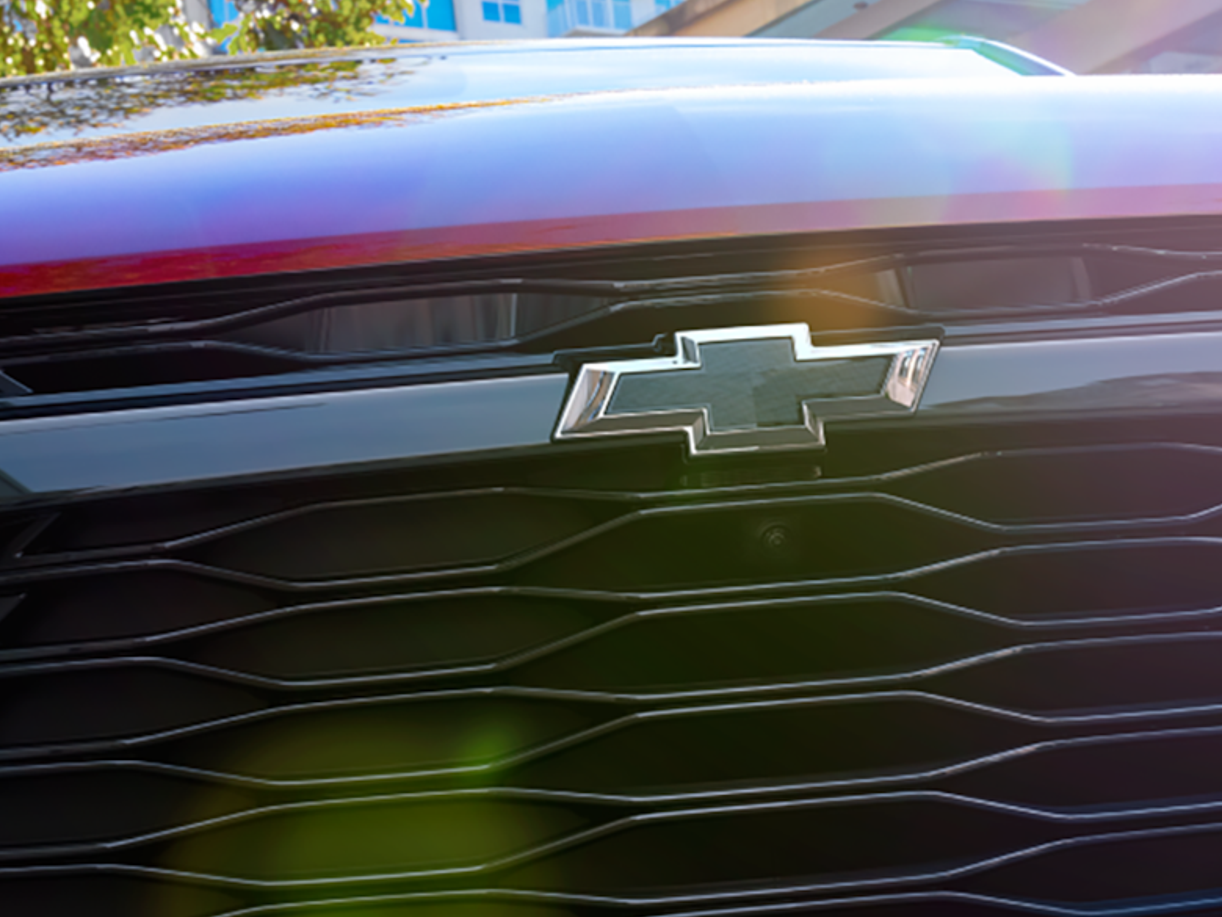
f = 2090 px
The glossy black grille at 666,295 — depth? Answer in feet. No need to be exact. 4
